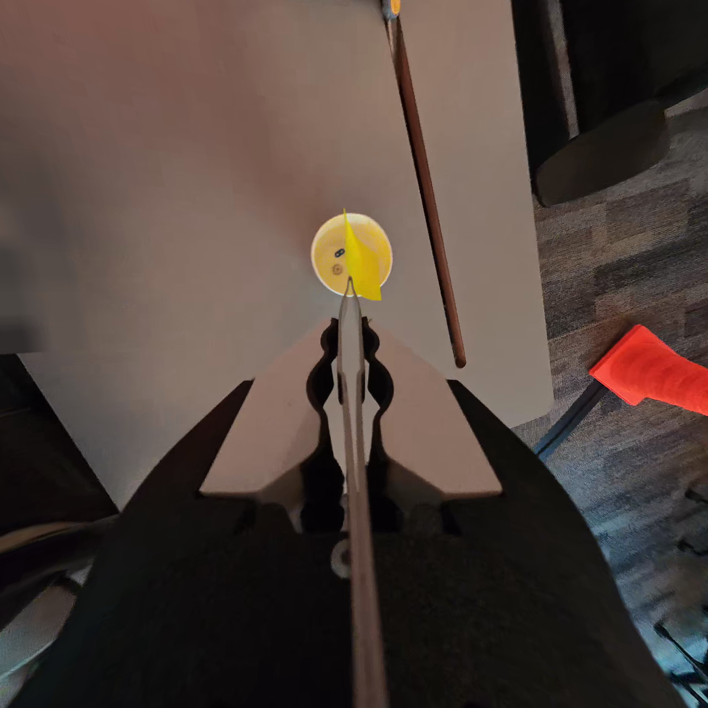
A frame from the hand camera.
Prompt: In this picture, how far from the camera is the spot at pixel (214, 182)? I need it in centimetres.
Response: Around 38.0 centimetres.

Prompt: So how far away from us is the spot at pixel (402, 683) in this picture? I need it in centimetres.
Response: Depth: 3.8 centimetres.

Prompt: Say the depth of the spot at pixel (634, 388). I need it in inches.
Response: About 51.5 inches.

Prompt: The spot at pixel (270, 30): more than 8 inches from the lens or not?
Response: Yes.

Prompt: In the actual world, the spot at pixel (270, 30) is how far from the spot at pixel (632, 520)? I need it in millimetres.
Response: It's about 2590 millimetres.

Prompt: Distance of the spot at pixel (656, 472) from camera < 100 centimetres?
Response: No.

